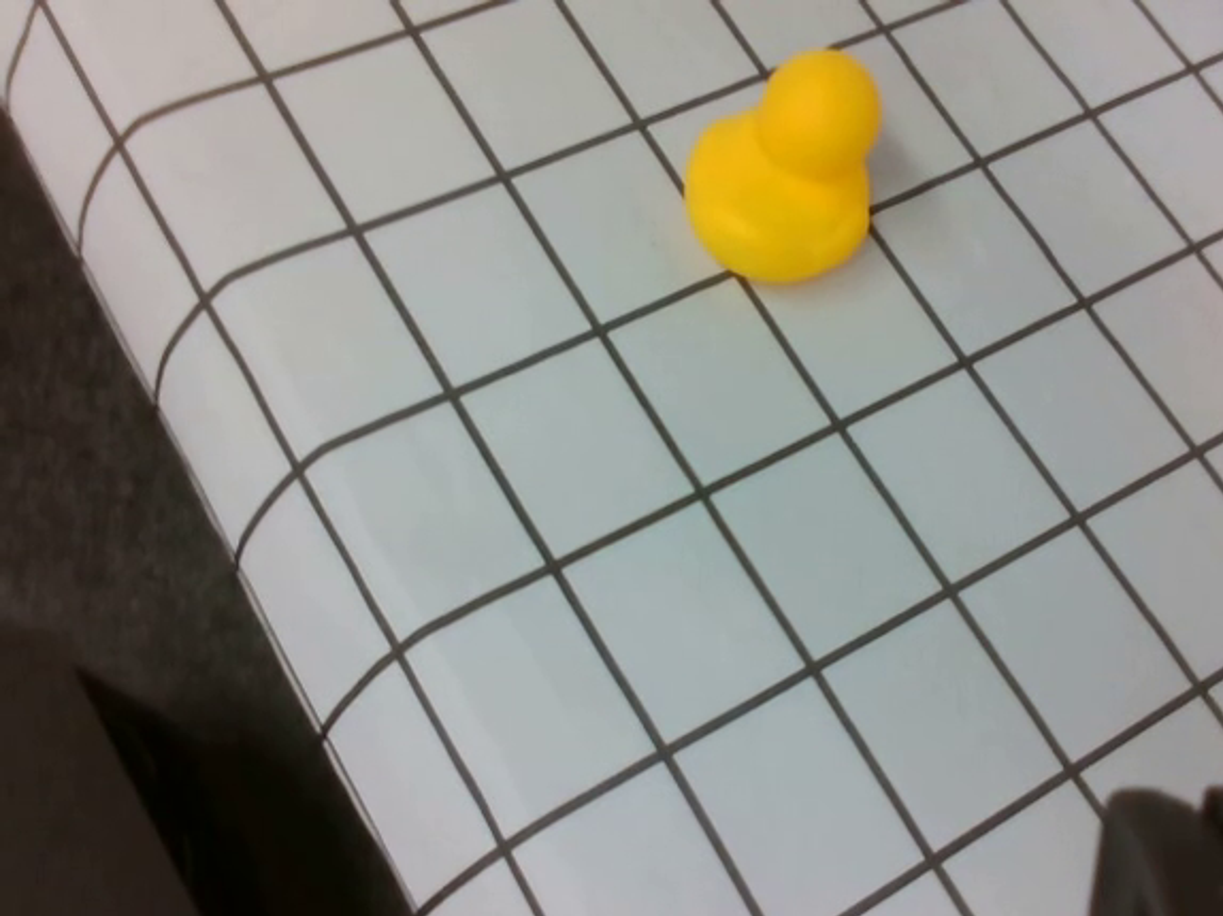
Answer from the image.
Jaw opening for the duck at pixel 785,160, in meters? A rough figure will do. 0.04 m.
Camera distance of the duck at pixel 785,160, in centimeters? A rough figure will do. 30 cm.
